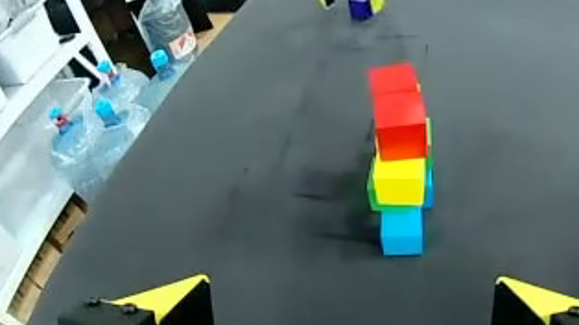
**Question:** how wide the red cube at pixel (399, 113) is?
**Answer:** About 0.031 m, judging by the image.

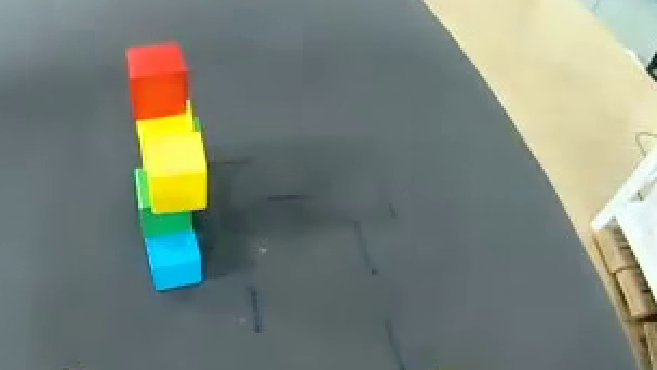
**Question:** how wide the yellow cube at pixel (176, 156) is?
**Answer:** About 0.031 m, judging by the image.

